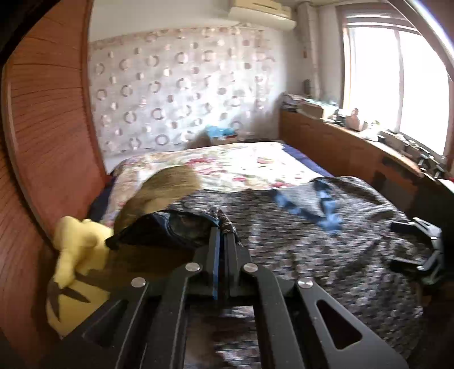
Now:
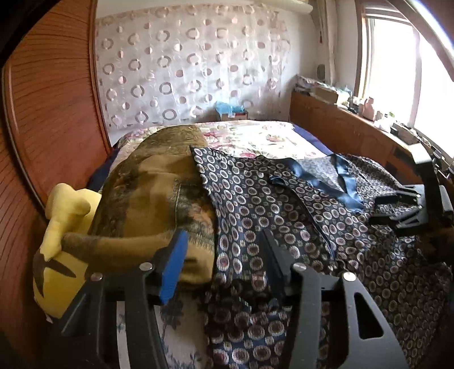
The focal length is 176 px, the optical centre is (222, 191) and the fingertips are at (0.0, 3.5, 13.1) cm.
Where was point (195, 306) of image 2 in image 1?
[199, 319]
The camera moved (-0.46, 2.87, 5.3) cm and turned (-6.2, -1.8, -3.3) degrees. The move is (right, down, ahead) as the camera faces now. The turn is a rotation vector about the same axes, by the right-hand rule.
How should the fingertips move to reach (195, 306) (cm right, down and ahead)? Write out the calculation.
In image 1: (199, 319)
Lens distortion: too large to triangulate
Depth by eye ≈ 14.1 cm
Right of the camera ≈ -2.6 cm
Down from the camera ≈ 11.1 cm
From the fingertips = (right, down, depth) − fingertips = (-2.6, 11.1, 14.1) − (0.0, 3.5, 13.1) = (-2.6, 7.6, 1.0) cm
Between the fingers? no
